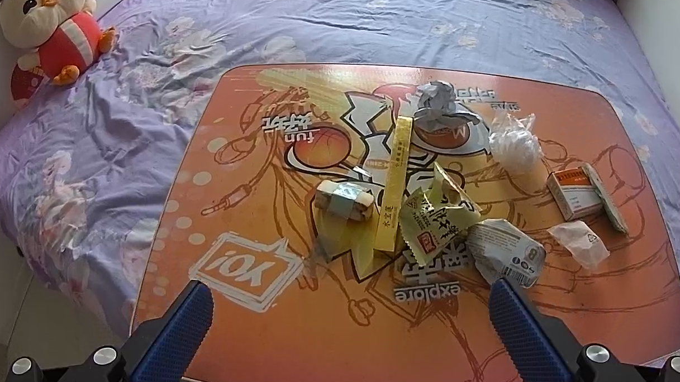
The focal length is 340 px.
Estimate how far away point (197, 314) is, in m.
0.100
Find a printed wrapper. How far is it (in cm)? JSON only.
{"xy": [435, 217], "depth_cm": 25.9}
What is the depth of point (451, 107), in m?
0.356
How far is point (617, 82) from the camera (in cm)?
81.0
